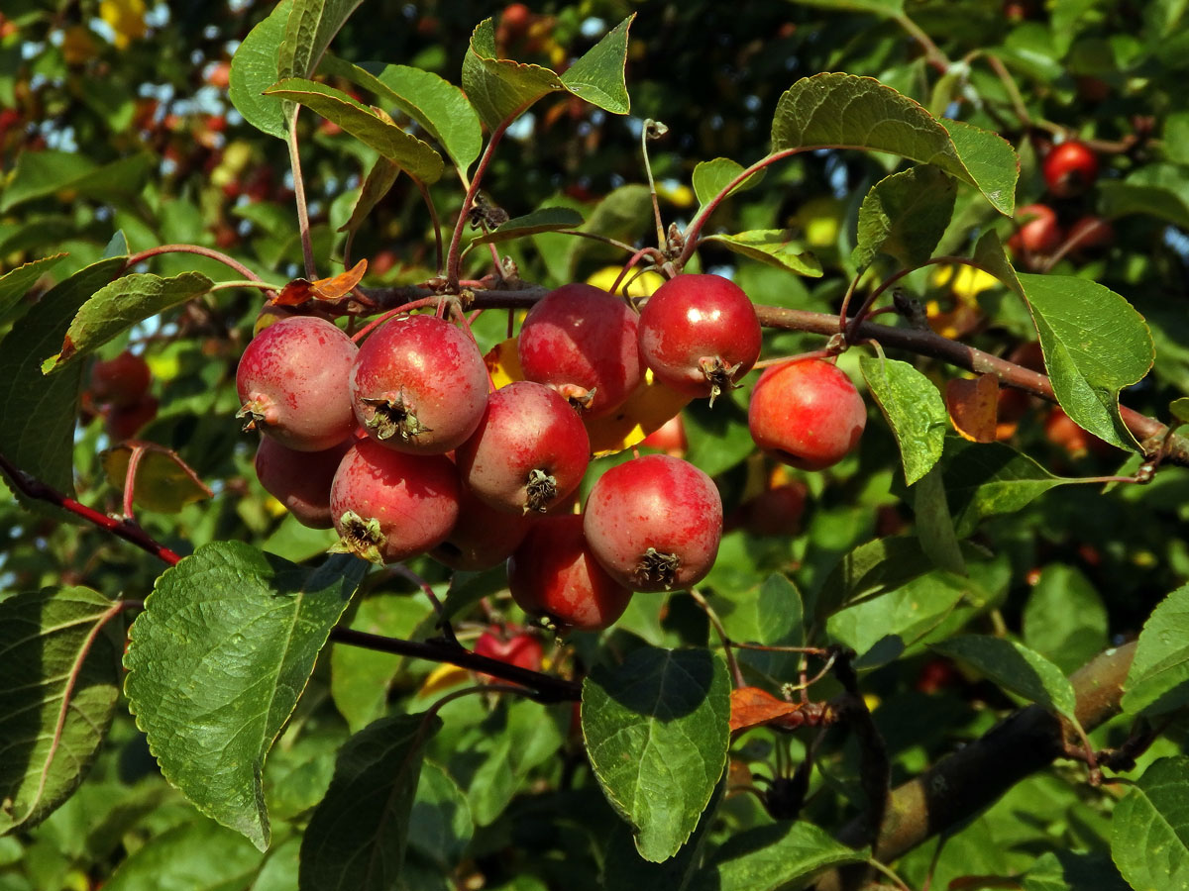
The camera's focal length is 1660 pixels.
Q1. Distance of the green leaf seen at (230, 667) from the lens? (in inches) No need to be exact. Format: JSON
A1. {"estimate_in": 13}

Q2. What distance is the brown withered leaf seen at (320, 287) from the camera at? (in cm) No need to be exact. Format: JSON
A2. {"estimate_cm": 34}

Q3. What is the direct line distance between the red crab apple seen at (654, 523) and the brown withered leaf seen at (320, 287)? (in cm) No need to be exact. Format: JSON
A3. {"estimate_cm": 8}

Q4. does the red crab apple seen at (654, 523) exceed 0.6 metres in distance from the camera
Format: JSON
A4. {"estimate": false}

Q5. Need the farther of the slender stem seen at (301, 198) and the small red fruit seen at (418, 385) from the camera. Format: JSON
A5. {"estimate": "slender stem"}

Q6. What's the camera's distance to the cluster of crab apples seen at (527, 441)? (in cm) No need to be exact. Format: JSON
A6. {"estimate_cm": 32}

